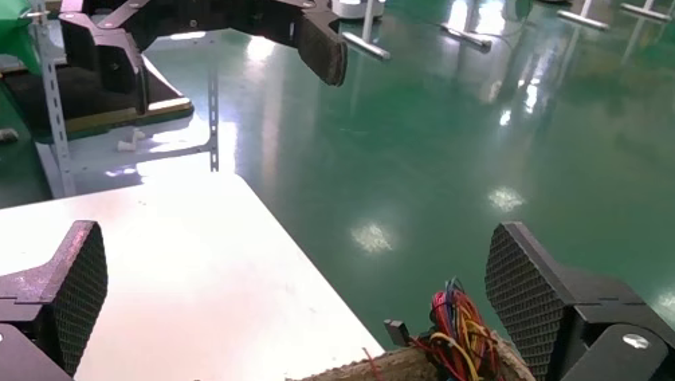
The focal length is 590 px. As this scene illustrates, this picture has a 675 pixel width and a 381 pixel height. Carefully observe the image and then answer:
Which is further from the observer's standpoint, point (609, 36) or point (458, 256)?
point (609, 36)

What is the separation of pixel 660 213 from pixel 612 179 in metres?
0.264

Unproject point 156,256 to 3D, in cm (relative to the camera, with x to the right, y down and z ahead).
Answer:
(-27.2, 9.9, 84.6)

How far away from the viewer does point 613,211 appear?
2495mm

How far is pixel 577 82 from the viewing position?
11.863ft

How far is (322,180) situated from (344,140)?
0.388 m

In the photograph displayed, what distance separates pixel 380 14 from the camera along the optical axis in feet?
14.819

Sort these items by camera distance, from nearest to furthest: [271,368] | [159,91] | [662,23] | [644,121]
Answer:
[271,368], [159,91], [644,121], [662,23]

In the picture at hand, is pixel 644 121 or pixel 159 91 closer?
pixel 159 91

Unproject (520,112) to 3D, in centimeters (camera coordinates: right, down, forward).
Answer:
(93.2, -40.8, 321.2)

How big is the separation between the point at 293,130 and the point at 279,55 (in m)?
1.024

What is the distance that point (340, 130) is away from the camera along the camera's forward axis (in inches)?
114.40

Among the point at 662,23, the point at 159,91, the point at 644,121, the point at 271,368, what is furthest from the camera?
the point at 662,23

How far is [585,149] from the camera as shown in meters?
2.918

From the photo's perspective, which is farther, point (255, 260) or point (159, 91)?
point (159, 91)

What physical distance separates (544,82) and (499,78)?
0.246 m

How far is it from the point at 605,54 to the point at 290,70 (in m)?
2.081

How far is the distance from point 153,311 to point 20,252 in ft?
0.850

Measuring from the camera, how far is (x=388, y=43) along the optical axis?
4019 mm

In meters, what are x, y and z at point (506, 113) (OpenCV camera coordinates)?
(0.861, -0.401, 3.202)

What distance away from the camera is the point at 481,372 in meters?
0.441

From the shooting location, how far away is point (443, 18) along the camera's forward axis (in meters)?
4.522

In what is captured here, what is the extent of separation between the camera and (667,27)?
4.593 m
